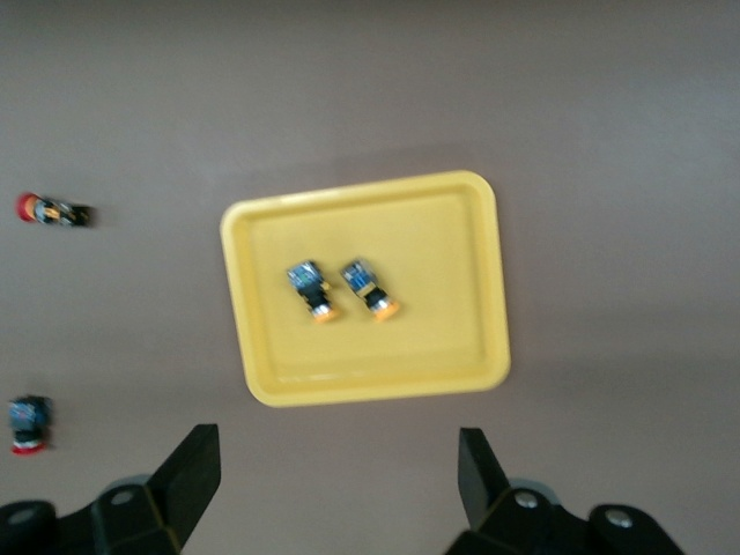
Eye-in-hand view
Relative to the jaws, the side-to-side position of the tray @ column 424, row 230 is 7.9 cm to the right.
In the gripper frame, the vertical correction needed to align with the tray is 7.4 cm up.
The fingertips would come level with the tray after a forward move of 40.1 cm.
